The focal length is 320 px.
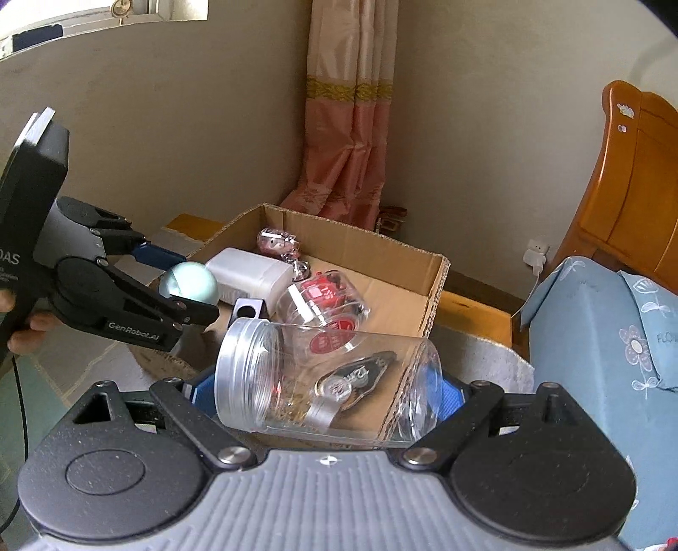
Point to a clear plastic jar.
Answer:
[326,381]

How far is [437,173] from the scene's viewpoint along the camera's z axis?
1034mm

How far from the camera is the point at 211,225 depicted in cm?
48.1

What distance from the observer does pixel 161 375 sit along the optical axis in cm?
25.7

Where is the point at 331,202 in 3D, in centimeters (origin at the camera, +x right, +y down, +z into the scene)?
(0.6, -25.8, 88.7)

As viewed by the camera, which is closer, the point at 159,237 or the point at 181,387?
the point at 181,387

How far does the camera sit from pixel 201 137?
0.540 metres

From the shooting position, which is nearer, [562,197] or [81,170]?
[81,170]

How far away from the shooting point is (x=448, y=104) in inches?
33.92

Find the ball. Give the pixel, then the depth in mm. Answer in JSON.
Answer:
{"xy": [188, 281], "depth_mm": 233}

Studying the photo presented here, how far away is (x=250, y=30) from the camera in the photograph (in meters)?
0.491

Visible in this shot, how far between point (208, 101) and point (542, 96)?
0.966 meters

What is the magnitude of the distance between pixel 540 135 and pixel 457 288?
27.73 inches

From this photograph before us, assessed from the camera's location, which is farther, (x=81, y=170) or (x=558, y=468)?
(x=81, y=170)

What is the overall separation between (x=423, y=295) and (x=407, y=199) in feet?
2.840

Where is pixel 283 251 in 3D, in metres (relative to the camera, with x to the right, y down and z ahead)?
(-0.058, -0.050, 0.395)

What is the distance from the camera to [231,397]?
0.110m

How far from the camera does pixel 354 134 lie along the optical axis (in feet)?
2.562

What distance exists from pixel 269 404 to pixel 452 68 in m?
1.098
